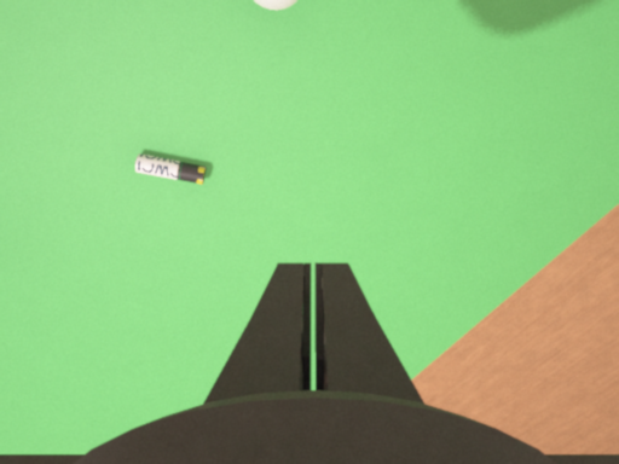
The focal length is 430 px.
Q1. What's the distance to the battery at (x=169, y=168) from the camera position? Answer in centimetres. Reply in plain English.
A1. The distance from the camera to the battery at (x=169, y=168) is 32.4 cm.

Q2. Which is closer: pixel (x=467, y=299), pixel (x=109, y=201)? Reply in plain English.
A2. Depth-wise, of pixel (x=467, y=299) and pixel (x=109, y=201), the nearer is pixel (x=109, y=201).

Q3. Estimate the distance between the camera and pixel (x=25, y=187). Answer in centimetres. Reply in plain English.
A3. The estimated depth of pixel (x=25, y=187) from the camera is 34.0 cm.

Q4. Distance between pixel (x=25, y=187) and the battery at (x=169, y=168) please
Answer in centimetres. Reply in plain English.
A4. The actual distance between pixel (x=25, y=187) and the battery at (x=169, y=168) is close to 12.0 cm.

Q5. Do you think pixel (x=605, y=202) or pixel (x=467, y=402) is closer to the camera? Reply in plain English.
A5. Between pixel (x=467, y=402) and pixel (x=605, y=202), the nearer to the camera turns out to be pixel (x=605, y=202).

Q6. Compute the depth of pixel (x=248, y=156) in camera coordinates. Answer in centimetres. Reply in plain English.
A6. Pixel (x=248, y=156) lies at roughly 33.7 cm from the camera.

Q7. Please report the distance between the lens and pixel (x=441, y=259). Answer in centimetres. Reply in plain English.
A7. The camera's distance to pixel (x=441, y=259) comes out to 40.5 cm.

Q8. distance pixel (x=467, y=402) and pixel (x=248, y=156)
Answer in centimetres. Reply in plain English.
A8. The Euclidean distance from pixel (x=467, y=402) to pixel (x=248, y=156) measures 210.8 cm.

